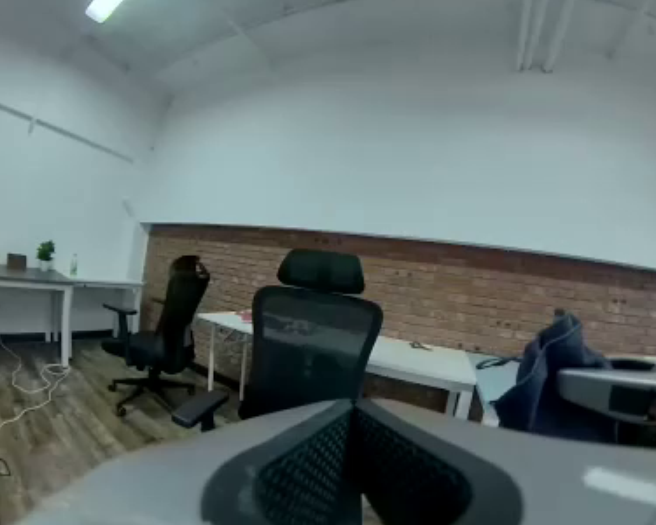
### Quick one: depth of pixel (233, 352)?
2.14 m

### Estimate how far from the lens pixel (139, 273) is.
2.74 m

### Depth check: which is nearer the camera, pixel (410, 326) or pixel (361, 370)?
pixel (361, 370)

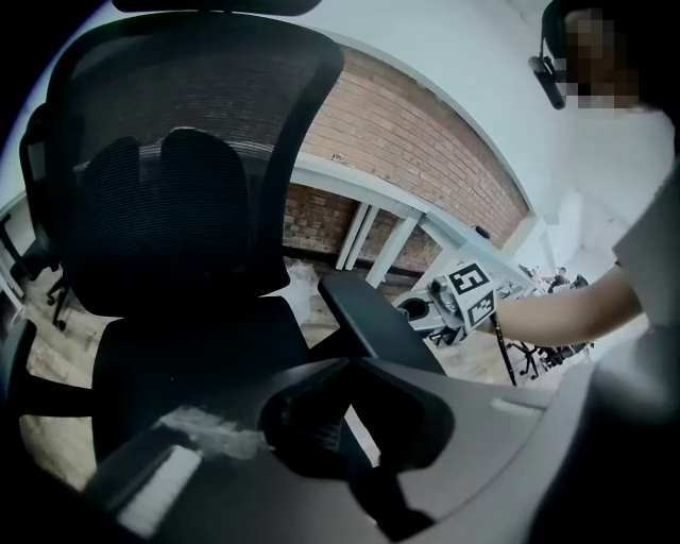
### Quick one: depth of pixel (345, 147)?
0.76 m

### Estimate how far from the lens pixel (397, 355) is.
0.16 m

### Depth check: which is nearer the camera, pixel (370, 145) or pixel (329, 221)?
pixel (370, 145)

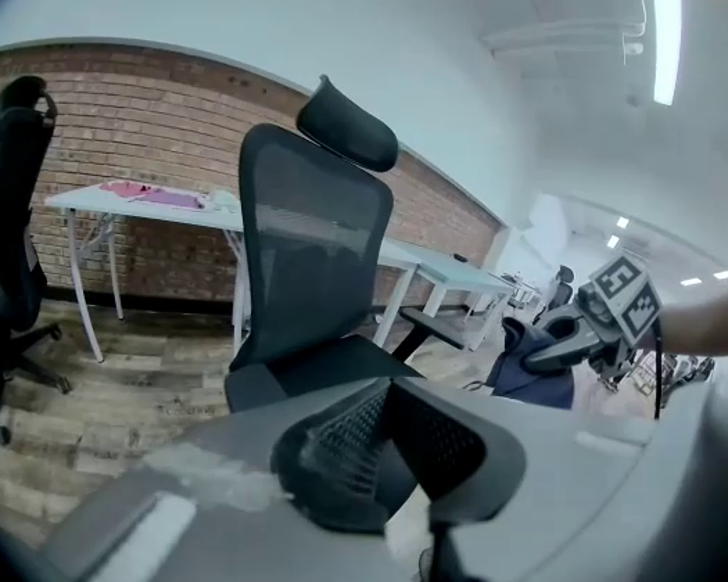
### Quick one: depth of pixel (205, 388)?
0.80 m

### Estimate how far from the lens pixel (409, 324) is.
2.04 m

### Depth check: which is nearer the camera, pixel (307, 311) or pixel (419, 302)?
pixel (307, 311)

